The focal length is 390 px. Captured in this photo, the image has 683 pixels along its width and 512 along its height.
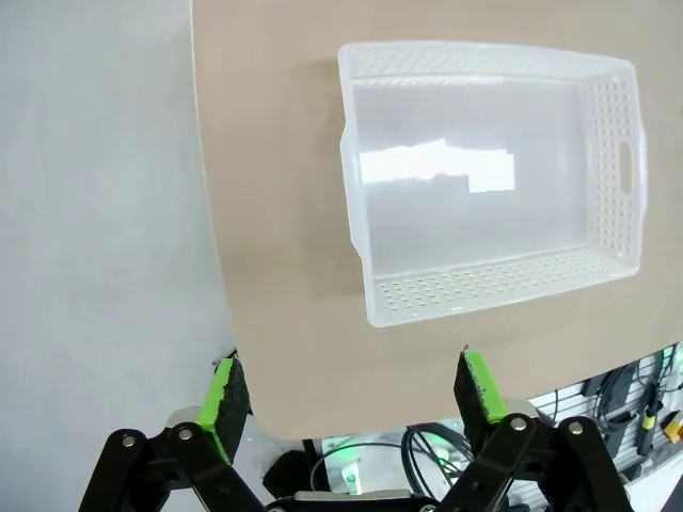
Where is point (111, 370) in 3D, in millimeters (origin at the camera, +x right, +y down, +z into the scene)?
(-918, 439, 1314)

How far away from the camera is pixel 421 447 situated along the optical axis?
0.544 m

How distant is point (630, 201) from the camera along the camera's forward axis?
1.007 feet

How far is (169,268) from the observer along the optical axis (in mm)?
1233

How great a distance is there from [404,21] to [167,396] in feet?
4.951

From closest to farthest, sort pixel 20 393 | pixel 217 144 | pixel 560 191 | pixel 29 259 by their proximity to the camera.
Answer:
pixel 217 144 → pixel 560 191 → pixel 29 259 → pixel 20 393

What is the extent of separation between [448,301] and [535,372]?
214 mm

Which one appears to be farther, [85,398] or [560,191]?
[85,398]

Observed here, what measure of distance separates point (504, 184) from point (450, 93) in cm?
10.3

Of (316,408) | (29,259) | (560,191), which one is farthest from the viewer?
(29,259)

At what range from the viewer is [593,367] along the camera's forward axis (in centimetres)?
43.4

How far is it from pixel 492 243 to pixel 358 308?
0.493 feet

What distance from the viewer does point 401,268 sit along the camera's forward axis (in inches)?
14.47

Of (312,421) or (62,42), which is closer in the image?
(312,421)

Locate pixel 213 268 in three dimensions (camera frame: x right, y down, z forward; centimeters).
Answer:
(-42.7, 2.5, 125.0)

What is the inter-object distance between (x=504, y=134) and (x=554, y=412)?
56.5 centimetres

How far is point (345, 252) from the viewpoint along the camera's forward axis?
1.174 feet

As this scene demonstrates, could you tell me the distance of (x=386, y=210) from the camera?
1.150 ft

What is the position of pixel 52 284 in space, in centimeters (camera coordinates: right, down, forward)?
(-110.9, 9.0, 119.4)

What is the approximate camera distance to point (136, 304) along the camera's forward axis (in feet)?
4.116

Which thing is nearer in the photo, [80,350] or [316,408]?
[316,408]

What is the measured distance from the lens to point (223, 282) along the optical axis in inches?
13.94

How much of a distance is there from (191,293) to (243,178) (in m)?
1.046
